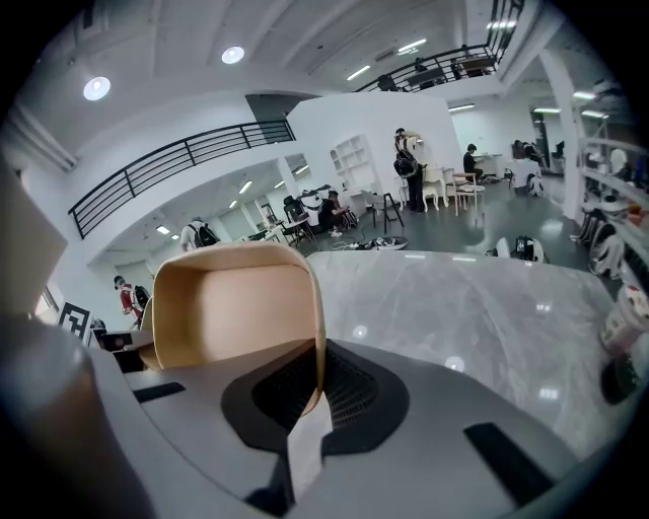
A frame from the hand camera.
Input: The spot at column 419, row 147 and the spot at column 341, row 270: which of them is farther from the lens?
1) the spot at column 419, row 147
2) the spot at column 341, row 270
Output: 1
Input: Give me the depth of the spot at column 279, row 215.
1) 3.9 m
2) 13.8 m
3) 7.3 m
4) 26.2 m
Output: 3
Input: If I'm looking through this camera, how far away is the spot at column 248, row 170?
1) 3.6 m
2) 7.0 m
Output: 1
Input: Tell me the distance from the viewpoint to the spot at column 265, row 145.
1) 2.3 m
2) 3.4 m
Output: 2
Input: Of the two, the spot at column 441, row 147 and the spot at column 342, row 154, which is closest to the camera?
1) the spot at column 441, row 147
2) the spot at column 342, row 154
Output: 1
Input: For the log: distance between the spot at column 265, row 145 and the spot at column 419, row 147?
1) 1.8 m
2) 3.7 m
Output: 2
